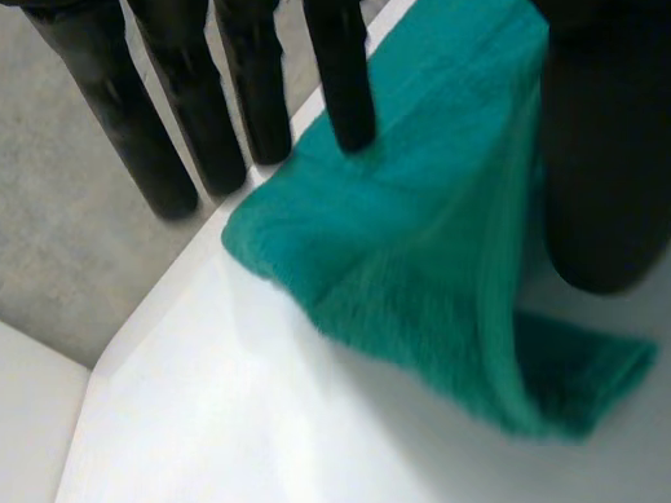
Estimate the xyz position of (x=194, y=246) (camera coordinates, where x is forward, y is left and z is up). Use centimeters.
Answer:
(58.1, 16.1, 0.6)

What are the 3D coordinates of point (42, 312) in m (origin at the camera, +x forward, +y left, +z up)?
(0.591, 0.345, -0.071)

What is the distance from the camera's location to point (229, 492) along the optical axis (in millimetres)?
223

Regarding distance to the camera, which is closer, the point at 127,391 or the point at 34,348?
the point at 127,391

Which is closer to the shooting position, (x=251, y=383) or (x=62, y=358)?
(x=251, y=383)

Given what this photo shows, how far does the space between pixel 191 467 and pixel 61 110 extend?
0.439 metres

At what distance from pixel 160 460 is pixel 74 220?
373 millimetres

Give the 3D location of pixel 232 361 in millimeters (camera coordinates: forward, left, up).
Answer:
(306, 63, -67)

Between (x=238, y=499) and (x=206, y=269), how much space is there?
0.285 meters

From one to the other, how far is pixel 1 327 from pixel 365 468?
0.547 meters

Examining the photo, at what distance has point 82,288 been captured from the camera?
0.596 meters

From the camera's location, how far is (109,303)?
2.000 ft

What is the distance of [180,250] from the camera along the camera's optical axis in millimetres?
614

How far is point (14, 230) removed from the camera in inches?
22.02

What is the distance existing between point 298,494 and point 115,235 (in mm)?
483

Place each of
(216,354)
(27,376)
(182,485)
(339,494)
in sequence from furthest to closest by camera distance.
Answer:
(27,376)
(216,354)
(182,485)
(339,494)

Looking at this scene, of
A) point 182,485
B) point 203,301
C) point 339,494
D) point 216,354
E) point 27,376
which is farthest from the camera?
point 27,376

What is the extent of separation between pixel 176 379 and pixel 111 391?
14.9 centimetres

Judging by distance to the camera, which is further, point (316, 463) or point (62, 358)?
point (62, 358)

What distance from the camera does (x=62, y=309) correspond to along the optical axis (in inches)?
23.47

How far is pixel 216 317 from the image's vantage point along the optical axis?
37.4cm

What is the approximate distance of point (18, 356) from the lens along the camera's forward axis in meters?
0.535

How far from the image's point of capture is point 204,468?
9.97 inches
